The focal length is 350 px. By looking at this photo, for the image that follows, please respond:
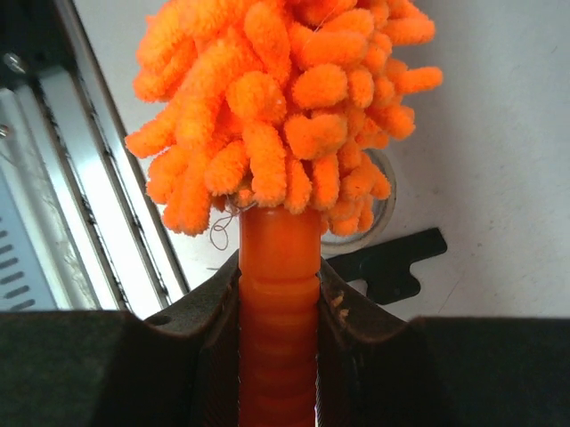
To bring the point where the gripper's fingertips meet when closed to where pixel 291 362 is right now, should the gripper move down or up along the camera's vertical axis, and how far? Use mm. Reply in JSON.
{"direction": "down", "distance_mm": 25}

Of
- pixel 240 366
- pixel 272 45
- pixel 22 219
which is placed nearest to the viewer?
pixel 272 45

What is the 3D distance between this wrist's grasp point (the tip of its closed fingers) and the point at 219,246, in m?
0.125

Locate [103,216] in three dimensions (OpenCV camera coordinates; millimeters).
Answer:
(-134, -1, 261)

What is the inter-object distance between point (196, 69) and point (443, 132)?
0.801 ft

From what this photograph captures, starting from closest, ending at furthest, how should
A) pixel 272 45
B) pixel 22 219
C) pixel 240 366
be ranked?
pixel 272 45 → pixel 240 366 → pixel 22 219

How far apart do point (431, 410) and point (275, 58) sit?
0.078 m

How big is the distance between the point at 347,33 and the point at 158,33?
4.7cm

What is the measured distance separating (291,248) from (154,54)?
6.3 centimetres

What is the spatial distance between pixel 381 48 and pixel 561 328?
83 mm

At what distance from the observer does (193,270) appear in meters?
0.264

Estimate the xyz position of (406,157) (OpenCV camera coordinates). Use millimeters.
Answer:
(95, -46, 273)

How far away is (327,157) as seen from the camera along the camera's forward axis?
0.306 ft

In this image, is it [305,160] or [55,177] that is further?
[55,177]

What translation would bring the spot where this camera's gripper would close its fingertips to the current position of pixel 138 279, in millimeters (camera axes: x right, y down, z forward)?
(-106, 29, 111)

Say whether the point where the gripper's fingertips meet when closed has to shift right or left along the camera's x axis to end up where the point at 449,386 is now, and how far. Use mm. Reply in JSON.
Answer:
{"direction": "right", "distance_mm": 16}

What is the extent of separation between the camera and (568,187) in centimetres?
28.0

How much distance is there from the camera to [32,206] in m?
0.255

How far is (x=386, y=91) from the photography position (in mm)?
97

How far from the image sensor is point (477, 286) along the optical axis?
10.84 inches

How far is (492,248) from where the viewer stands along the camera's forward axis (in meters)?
0.276

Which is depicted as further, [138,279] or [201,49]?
[138,279]

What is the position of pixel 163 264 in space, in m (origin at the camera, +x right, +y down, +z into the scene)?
(-0.090, 0.035, 0.261)

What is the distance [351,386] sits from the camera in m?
0.058

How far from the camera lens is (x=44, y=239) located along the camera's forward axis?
25.6 cm

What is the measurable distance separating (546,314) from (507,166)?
0.399ft
